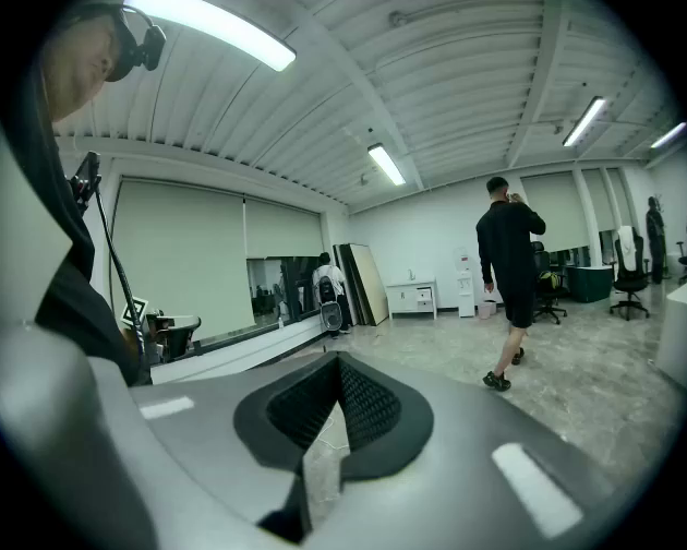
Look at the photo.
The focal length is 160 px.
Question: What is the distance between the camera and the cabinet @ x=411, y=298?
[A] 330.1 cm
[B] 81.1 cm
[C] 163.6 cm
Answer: A

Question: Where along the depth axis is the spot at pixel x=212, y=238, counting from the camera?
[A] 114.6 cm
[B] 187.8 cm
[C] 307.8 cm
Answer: B

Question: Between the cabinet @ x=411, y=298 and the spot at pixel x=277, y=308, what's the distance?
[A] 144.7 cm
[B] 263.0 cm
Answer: B

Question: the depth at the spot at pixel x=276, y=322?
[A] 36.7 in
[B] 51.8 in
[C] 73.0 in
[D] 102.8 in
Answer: D

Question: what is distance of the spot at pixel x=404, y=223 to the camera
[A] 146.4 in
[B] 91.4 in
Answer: A

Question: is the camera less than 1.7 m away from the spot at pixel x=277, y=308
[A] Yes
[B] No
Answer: B

